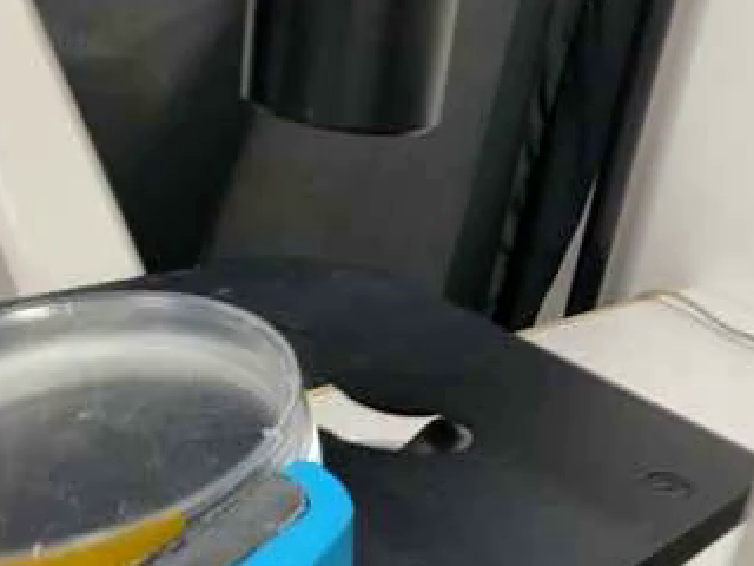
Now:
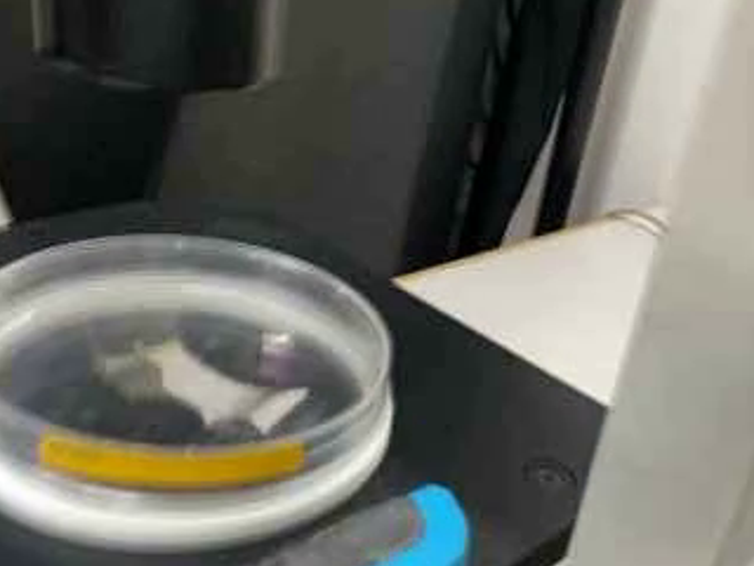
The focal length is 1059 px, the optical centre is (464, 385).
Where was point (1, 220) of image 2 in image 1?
[137, 271]
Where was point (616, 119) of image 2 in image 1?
[644, 206]
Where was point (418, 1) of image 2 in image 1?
[457, 97]
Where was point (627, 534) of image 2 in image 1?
out of view
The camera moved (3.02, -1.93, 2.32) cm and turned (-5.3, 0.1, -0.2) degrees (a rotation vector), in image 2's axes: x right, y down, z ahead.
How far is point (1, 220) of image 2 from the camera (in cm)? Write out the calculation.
In image 1: (137, 271)
Lens distortion: small
Corrected for the turn = (137, 271) rotated by (5.3, -0.1, 0.2) degrees = (131, 169)
Shift in x = 131 - 1 = 130 px
Pixels from centre = 131 - 464 = -333 px
Depth = (focal length * move right - pixels from centre * move ahead) / shift = (1059 * 3.02 - (-333) * 2.32) / 130 = (3198.18 - (-772.56)) / 130 = 3970.74 / 130 = 30.5 cm
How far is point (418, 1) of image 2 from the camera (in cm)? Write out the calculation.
In image 1: (457, 97)
Lens distortion: small
Corrected for the turn = (457, 97) rotated by (5.3, -0.1, 0.2) degrees = (456, -11)
Shift in x = 456 - 418 = 38 px
Pixels from centre = 456 - 464 = -8 px
Depth = (focal length * move right - pixels from centre * move ahead) / shift = (1059 * 3.02 - (-8) * 2.32) / 38 = (3198.18 - (-18.56)) / 38 = 3216.74 / 38 = 84.7 cm
